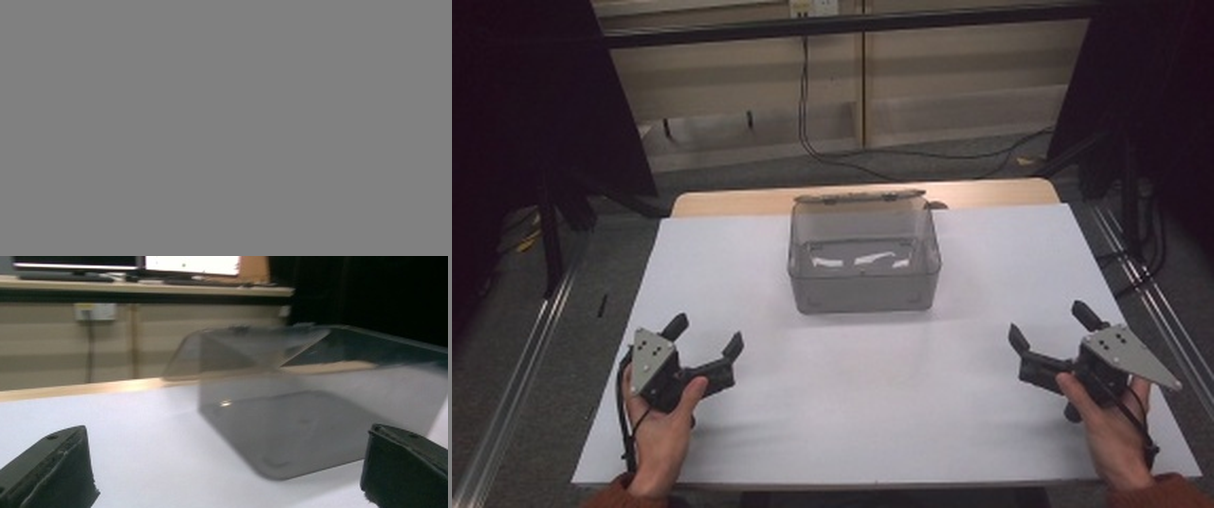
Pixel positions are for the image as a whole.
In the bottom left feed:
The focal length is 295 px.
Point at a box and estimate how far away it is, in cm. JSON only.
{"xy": [318, 407], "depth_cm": 22.0}
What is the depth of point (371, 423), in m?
0.26
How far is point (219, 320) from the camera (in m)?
1.62
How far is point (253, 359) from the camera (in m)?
0.23
